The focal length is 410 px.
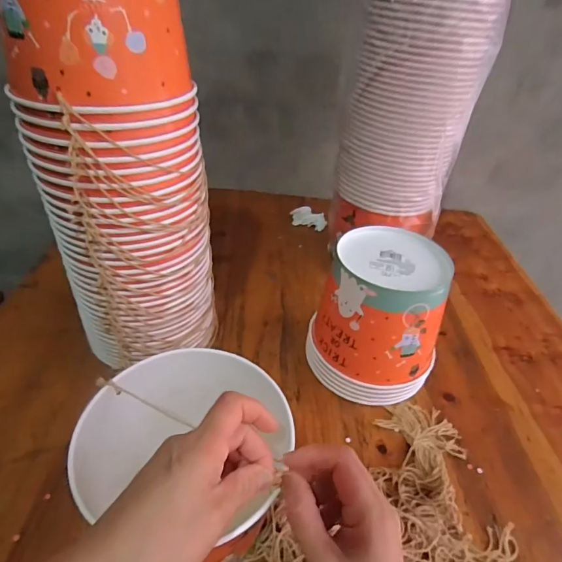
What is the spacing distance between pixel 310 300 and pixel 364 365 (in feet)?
0.62

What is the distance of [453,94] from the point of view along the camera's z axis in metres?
0.50

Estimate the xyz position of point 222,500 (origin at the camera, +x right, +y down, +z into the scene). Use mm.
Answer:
(-34, 129, 240)

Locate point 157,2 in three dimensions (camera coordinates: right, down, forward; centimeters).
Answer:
(-9.7, -21.8, 31.8)

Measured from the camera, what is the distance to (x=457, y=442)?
0.47 metres

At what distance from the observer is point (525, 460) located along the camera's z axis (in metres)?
0.46

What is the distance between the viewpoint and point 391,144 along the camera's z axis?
1.819ft

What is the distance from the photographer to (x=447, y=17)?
0.46 m

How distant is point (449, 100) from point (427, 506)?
46.0 cm

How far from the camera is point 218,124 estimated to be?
32.04 inches

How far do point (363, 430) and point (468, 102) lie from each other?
1.408ft

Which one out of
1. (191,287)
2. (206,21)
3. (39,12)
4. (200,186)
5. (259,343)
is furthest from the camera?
(206,21)

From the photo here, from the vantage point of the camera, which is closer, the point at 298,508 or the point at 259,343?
the point at 298,508

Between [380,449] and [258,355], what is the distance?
0.19m

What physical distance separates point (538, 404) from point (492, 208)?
0.55m

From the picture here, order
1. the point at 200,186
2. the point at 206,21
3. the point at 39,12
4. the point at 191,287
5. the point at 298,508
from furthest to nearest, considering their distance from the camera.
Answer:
1. the point at 206,21
2. the point at 191,287
3. the point at 200,186
4. the point at 39,12
5. the point at 298,508

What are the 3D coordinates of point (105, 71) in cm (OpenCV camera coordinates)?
(-13.5, -16.1, 31.2)

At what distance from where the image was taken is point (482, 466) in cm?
44.8

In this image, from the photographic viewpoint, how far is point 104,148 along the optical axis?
0.34m

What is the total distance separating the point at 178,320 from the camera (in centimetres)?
48.7

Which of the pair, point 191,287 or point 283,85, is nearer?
point 191,287

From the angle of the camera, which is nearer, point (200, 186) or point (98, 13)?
point (98, 13)

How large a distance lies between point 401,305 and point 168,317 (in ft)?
0.86
